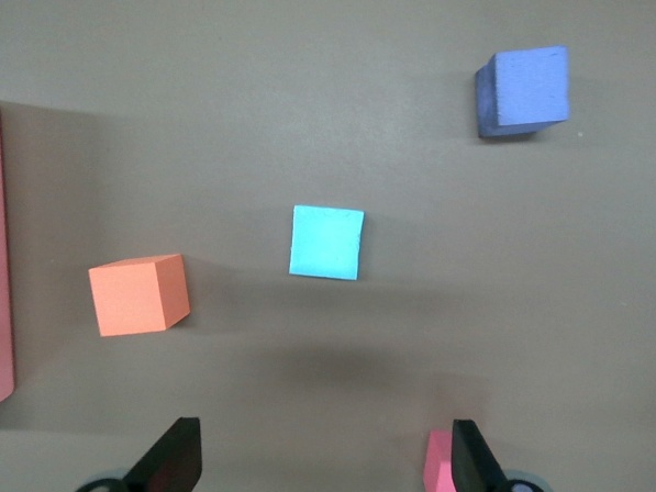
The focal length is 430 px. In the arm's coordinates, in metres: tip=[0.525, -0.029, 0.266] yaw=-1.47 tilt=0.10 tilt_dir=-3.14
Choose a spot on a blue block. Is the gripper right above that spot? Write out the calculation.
Blue block: pixel (523, 82)
Going straight down, the gripper lands at: (347, 280)
Error right in the image ≈ 0.148 m
Error up in the image ≈ 0.175 m
Image right, in the arm's axes = (cos(yaw), sin(yaw)) = (cos(-1.47), sin(-1.47)) = (0.101, -0.995)
Image up, in the arm's axes = (-sin(yaw), cos(yaw)) = (0.995, 0.101)
Move = error right × image right + error up × image up = 0.148 × (0.101, -0.995) + 0.175 × (0.995, 0.101) = (0.189, -0.130) m
Goal = tip + move = (0.525, -0.029) + (0.189, -0.130) = (0.714, -0.159) m
Distance to move = √(0.189² + (-0.130)²) = 0.229 m
Lined up (within 0.02 m)? 0.229 ≥ 0.02, so no
